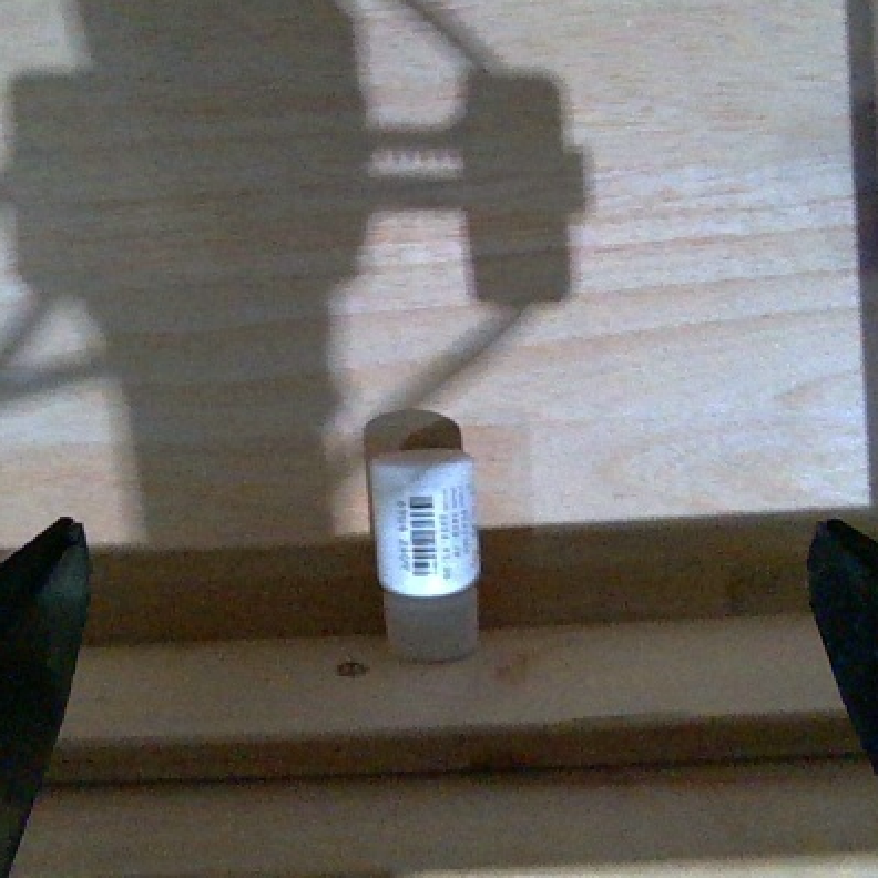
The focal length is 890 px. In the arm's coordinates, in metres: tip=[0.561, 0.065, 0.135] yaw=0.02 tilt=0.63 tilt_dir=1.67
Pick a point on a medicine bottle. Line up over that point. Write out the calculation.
Medicine bottle: pixel (426, 557)
Going straight down, the gripper lands at: (426, 493)
Gap right in the picture ≈ 0.000 m
Gap up in the picture ≈ -0.017 m
Picture right, in the arm's axes = (cos(yaw), sin(yaw)) = (cos(0.02), sin(0.02)) = (1.000, 0.020)
Picture up, in the arm's axes = (-sin(yaw), cos(yaw)) = (-0.020, 1.000)
Move = gap right * picture right + gap up * picture up = 0.000 * (1.000, 0.020) + (-0.017) * (-0.020, 1.000) = (0.000, -0.017) m
Goal = tip + move = (0.561, 0.065) + (0.000, -0.017) = (0.561, 0.048) m
Length of the move = sqrt(0.000^2 + (-0.017)^2) = 0.017 m
Already lined up (within 0.02 m)? 0.017 < 0.02, so yes
